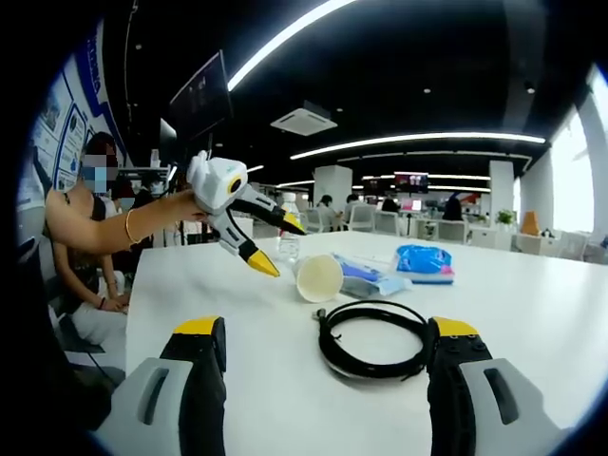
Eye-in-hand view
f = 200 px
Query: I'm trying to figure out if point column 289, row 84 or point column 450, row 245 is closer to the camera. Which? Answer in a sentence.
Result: Of point column 289, row 84 and point column 450, row 245, the shallower in depth is point column 450, row 245.
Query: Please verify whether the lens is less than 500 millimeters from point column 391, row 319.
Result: yes
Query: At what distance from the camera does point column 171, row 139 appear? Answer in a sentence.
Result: The depth of point column 171, row 139 is 1150 millimeters.
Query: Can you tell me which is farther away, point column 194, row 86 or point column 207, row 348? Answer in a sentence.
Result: Given point column 194, row 86 and point column 207, row 348, the farther one from the lens is point column 194, row 86.
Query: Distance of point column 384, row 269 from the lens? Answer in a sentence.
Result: The z-distance from the camera to point column 384, row 269 is 487 millimeters.
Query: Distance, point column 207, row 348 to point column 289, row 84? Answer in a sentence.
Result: The Euclidean distance from point column 207, row 348 to point column 289, row 84 measures 3572 millimeters.
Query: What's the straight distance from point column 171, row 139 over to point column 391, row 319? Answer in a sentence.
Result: Measured point to point, point column 171, row 139 and point column 391, row 319 are 1801 millimeters apart.
